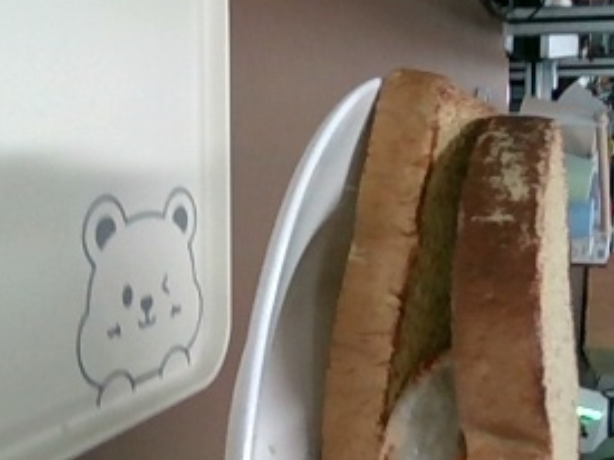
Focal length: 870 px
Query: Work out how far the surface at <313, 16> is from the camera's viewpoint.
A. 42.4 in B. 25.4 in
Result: B. 25.4 in
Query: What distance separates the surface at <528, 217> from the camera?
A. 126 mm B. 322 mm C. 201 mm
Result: C. 201 mm
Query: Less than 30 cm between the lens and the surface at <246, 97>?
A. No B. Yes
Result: A. No
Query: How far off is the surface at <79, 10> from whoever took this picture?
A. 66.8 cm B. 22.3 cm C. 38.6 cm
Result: C. 38.6 cm
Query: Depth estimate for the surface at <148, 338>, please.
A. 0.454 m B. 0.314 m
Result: A. 0.454 m
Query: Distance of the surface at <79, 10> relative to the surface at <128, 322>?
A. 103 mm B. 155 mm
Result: B. 155 mm
